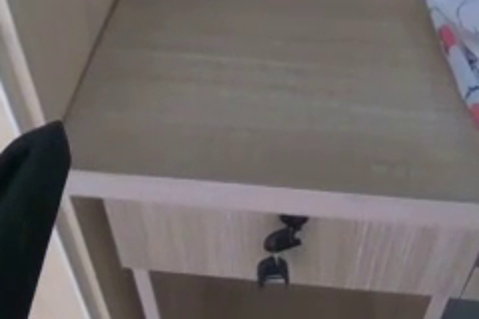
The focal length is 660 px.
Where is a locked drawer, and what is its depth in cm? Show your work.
Position in the image: (200, 242)
Opposite edges: (114, 234), (472, 264)
Size in pixels = √((472 - 114)² + (264 - 234)²) = 359 px
True size ≈ 28.1 cm
Depth = focal length · true size / size in pixels = 660 · 28.1 / 359 = 51.7 cm
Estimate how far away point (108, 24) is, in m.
0.551
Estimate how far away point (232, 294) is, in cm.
101.2
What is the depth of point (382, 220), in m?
0.452
